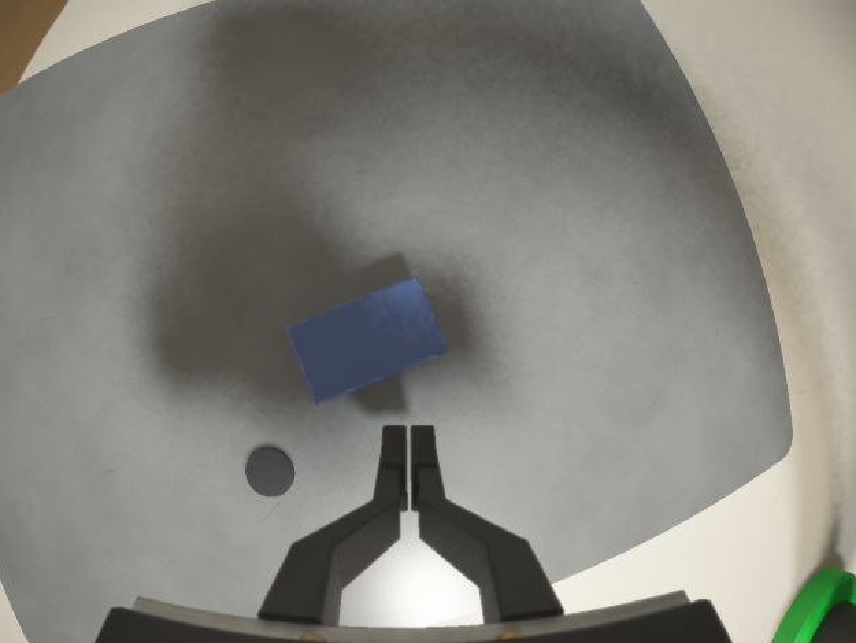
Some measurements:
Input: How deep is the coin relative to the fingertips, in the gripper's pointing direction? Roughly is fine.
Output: 1 cm.
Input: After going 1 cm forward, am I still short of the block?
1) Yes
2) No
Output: 1) Yes
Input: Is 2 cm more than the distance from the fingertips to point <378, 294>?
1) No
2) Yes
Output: 1) No
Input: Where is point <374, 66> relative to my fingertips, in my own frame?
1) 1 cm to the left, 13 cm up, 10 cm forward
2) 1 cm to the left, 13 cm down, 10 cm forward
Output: 1) 1 cm to the left, 13 cm up, 10 cm forward
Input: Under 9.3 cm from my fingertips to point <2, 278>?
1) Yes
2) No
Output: 2) No
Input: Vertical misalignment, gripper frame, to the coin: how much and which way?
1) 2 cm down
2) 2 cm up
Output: 1) 2 cm down
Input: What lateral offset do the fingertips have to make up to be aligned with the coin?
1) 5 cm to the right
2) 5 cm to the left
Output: 2) 5 cm to the left
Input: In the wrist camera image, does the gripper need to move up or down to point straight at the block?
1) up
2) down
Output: 1) up
